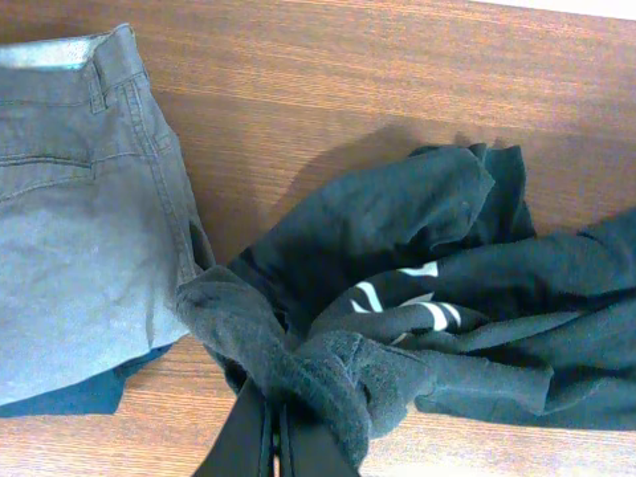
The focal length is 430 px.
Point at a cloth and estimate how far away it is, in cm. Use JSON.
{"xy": [399, 302], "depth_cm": 36.0}
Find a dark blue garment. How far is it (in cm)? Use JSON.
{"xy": [92, 396], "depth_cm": 32.0}
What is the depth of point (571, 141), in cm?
44.1
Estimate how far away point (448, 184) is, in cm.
38.6
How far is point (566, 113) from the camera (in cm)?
44.8
